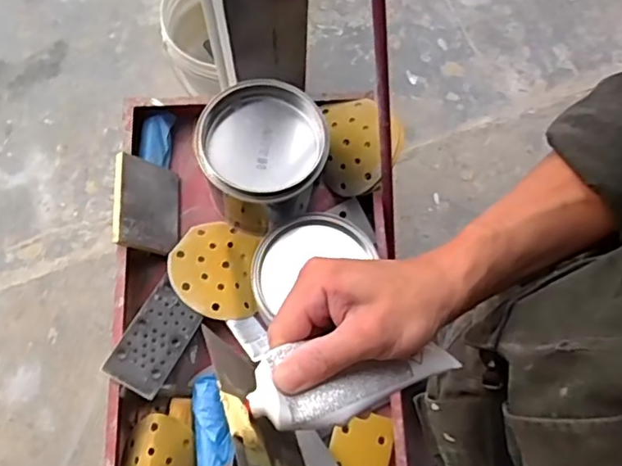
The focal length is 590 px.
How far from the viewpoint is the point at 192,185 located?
0.813 metres

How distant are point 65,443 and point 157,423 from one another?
77.7 cm

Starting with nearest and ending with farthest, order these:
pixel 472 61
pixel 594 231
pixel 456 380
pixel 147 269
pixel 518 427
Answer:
pixel 518 427
pixel 594 231
pixel 456 380
pixel 147 269
pixel 472 61

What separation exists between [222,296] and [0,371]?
35.88 inches

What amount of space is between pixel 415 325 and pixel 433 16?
4.983 feet

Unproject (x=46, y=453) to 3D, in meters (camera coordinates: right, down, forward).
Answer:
(-0.593, 0.493, 1.302)

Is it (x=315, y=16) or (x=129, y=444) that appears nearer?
(x=129, y=444)

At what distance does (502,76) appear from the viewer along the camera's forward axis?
1.605 meters

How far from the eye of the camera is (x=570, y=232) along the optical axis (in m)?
0.377

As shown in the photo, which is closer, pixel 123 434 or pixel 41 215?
pixel 123 434

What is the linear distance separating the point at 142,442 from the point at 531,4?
155.6 centimetres

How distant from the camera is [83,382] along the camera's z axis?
1.351m

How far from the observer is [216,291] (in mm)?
735

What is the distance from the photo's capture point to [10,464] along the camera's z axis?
130.9cm

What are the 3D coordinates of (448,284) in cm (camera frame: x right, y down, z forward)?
(7.8, 2.9, 33.6)

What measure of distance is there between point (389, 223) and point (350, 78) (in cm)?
93.8

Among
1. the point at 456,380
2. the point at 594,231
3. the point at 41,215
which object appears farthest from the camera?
the point at 41,215

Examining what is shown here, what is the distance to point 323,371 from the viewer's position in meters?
0.317

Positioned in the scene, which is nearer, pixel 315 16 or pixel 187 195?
pixel 187 195

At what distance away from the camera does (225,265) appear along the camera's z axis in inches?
29.80

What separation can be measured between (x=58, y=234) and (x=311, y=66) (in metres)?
0.802

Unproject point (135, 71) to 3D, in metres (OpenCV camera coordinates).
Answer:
(-0.487, -0.449, 1.607)

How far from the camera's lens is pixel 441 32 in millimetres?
1644
